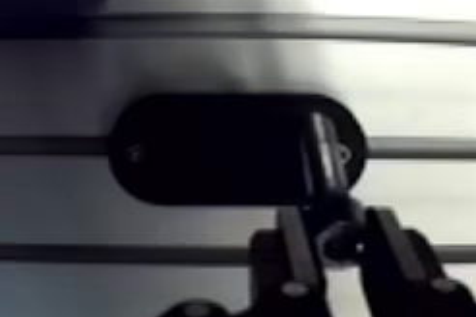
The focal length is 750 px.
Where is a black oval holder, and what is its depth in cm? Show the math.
Pixel: (202, 149)
Opposite edges: (107, 149), (366, 149)
Size in pixels = 366 - 107 = 259 px
True size ≈ 10.4 cm
Depth = focal length * true size / size in pixels = 750 * 10.4 / 259 = 30.1 cm
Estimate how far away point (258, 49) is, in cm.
29.2
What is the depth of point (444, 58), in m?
0.291
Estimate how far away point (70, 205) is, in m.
0.315
